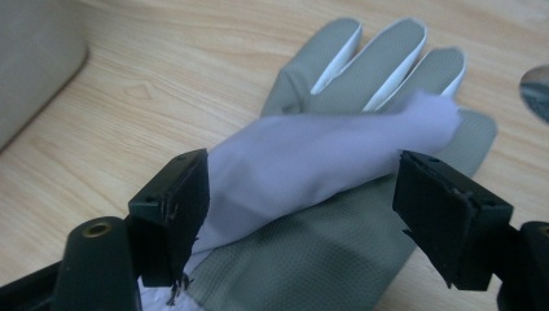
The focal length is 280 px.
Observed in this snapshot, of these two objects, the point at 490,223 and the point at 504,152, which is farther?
the point at 504,152

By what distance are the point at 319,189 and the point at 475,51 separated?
16.2cm

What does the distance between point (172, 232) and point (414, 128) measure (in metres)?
0.09

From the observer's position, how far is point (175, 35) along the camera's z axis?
0.20m

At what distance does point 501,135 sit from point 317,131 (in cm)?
12.4

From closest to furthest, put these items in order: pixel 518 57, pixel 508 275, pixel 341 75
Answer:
pixel 508 275 < pixel 341 75 < pixel 518 57

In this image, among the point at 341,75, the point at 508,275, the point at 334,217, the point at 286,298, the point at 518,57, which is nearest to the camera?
the point at 508,275

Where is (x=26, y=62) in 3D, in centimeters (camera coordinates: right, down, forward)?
(-13.9, -5.3, 15.8)

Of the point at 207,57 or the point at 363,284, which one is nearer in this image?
the point at 363,284

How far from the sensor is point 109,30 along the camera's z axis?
0.679 ft

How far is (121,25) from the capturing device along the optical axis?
20.9 centimetres

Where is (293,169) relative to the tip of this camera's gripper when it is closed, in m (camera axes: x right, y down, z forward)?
(-0.002, -0.004, -0.011)

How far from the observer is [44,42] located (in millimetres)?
162

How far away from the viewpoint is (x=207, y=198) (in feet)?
0.32

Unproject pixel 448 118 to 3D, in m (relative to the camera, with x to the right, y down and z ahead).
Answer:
(0.065, -0.014, 0.103)

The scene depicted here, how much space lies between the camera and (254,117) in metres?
0.17

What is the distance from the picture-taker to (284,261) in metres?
0.11

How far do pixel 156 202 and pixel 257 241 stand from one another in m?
0.07

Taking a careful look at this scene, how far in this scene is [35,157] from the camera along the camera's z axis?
0.17 metres

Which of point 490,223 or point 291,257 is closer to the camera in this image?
point 490,223

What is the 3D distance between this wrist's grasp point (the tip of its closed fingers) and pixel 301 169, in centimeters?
1.3

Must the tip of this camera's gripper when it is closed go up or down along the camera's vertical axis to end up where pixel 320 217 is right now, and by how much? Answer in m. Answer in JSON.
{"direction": "down", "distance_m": 0.019}

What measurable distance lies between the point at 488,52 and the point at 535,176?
3.40 inches

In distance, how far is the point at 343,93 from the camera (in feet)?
0.48

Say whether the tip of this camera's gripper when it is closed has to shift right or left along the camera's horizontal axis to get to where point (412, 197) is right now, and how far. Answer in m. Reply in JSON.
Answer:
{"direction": "right", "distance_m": 0.035}

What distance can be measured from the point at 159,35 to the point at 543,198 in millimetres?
252

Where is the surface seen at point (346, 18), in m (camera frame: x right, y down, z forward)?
(0.045, -0.084, 0.171)
